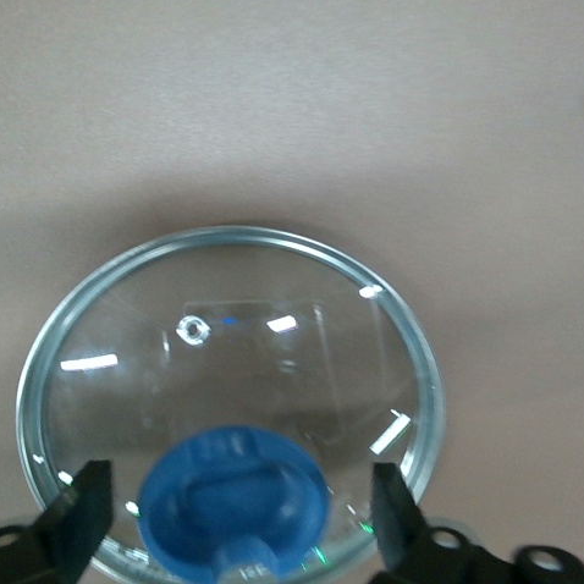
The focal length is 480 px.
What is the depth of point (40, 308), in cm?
19.2
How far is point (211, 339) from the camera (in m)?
0.20
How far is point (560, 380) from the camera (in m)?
0.22
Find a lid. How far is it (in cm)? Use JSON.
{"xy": [249, 339], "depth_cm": 20.1}
